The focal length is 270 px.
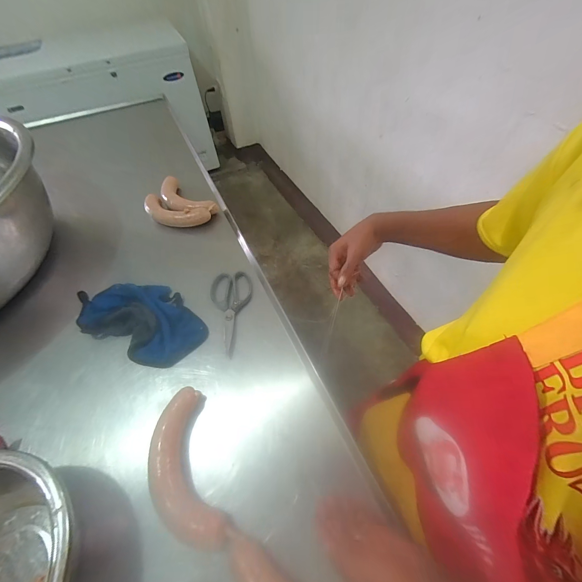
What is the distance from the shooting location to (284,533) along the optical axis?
374 millimetres

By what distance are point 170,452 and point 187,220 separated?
21.86 inches

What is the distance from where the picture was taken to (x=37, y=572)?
14.78 inches

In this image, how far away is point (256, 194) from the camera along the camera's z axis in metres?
2.148

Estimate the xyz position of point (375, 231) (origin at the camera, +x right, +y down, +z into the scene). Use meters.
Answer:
(0.145, -0.102, 0.470)

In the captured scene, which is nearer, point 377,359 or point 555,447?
point 555,447

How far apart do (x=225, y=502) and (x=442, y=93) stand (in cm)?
111.8

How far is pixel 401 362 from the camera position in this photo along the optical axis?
1308mm

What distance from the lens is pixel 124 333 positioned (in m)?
0.567

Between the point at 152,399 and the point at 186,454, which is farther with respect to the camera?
the point at 152,399

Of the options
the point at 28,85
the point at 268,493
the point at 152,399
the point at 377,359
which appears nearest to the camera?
the point at 268,493

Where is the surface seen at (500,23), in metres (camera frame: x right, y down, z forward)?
(0.501, -0.640, 0.657)

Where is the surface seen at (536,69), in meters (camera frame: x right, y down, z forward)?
(0.521, -0.471, 0.583)

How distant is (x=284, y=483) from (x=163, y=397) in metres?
0.260

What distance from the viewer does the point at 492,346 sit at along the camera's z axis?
219 millimetres

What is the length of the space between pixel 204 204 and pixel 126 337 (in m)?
0.405

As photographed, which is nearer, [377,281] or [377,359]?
[377,359]

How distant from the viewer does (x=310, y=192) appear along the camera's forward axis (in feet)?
5.514

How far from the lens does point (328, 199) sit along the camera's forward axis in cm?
152.9

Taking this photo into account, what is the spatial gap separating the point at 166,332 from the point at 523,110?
92.3cm

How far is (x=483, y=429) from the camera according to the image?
0.759 feet

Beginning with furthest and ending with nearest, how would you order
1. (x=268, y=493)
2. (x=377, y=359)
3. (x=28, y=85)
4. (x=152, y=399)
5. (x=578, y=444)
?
(x=28, y=85), (x=377, y=359), (x=152, y=399), (x=268, y=493), (x=578, y=444)

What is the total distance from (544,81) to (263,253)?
1427 millimetres
